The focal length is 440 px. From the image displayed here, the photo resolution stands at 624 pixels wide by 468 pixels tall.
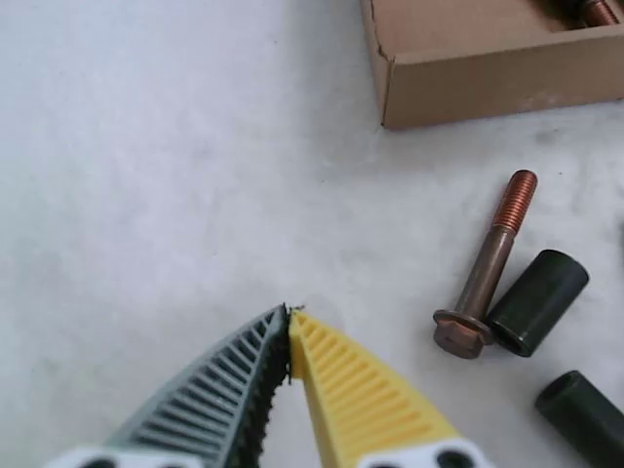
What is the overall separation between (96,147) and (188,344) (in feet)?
0.33

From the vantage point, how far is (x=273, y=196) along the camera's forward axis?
0.18 m

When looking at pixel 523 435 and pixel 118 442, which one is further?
pixel 523 435

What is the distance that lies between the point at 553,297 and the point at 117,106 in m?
0.20

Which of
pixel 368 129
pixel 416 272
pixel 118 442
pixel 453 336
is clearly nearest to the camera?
pixel 118 442

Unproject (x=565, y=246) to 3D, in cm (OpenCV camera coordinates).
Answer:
(9.4, 0.4, 16.5)

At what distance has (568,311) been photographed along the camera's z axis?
156 mm

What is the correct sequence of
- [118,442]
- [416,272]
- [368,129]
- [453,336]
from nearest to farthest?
1. [118,442]
2. [453,336]
3. [416,272]
4. [368,129]

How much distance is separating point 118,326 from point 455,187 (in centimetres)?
14.2

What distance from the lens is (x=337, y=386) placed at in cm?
9.9

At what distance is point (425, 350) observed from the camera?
0.508 ft

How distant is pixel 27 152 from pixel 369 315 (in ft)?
0.56

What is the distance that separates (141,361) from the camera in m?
0.16

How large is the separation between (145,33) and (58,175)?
0.278ft

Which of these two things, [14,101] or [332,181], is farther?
[14,101]

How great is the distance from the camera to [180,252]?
0.579ft

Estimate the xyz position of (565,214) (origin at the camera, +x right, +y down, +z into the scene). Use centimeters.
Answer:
(9.6, -0.8, 16.9)

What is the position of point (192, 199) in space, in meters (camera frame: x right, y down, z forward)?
(-0.051, -0.015, 0.185)

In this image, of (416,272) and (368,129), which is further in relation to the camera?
(368,129)

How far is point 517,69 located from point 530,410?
11.7 cm

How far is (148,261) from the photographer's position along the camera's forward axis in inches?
6.93

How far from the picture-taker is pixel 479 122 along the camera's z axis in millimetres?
187

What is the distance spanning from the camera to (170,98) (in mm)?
206
